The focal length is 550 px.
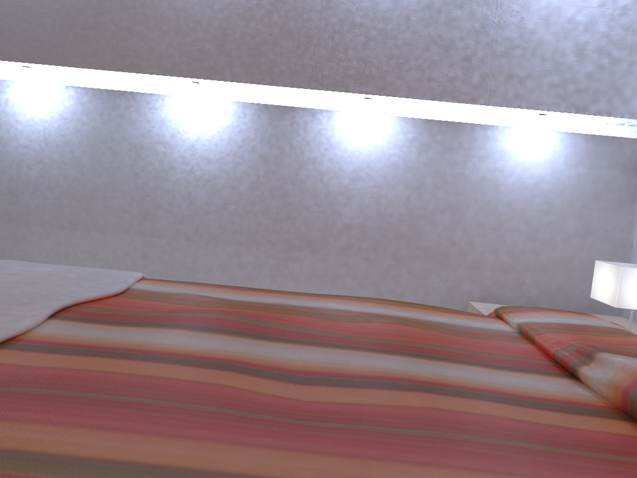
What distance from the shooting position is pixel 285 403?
3.02 ft

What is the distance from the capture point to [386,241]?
3.18 meters

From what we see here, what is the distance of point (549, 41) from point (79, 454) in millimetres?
2933

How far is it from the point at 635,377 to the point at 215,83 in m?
2.53

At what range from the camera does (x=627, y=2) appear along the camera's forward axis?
2.82 metres

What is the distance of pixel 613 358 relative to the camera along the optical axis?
116cm

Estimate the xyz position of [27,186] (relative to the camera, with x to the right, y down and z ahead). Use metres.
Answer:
(-1.70, -0.31, 3.22)

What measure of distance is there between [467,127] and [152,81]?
5.94 feet

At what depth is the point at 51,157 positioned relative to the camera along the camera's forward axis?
126 inches

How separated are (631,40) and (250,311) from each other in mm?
2541

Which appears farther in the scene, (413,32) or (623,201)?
(623,201)

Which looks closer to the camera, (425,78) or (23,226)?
(425,78)

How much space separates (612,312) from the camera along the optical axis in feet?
10.4

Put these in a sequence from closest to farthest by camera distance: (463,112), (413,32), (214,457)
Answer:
(214,457)
(413,32)
(463,112)

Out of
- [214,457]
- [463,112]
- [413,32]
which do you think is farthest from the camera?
[463,112]

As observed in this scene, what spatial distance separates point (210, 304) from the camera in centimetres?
158

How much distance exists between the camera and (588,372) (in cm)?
119

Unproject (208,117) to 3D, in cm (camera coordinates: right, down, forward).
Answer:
(-63, -69, 316)

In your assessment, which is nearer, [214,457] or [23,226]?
[214,457]

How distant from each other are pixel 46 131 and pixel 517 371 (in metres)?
2.95

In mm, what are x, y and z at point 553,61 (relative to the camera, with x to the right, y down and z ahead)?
(1217, -917, 2859)

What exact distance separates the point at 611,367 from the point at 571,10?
7.65 feet

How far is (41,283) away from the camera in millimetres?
1549
